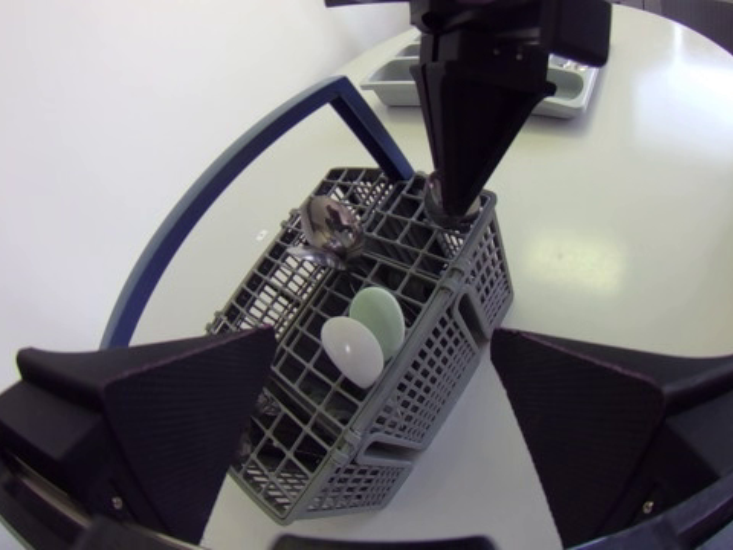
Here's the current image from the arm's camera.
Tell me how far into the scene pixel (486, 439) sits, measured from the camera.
22.3 centimetres
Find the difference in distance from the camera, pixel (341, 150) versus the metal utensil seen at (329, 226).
33.5 centimetres
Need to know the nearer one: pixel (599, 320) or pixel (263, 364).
pixel (263, 364)
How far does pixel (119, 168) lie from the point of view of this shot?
52.2 centimetres
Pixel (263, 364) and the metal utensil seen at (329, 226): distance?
10.8 centimetres
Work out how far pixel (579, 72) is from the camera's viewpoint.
32.6 centimetres
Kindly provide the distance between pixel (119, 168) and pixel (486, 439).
71.3 centimetres
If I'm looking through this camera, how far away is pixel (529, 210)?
30.7 centimetres
